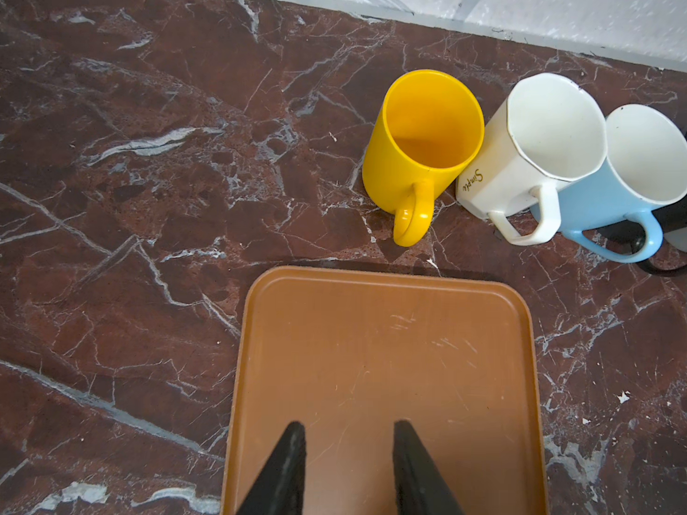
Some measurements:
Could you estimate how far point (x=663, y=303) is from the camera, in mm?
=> About 338 mm.
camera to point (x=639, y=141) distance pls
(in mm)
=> About 273 mm.
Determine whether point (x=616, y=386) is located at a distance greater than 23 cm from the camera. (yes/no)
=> Yes.
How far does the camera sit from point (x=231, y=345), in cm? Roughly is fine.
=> About 28 cm.
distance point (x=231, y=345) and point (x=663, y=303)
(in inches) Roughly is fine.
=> About 18 in.
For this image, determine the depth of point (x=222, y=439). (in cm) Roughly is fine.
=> About 26 cm.
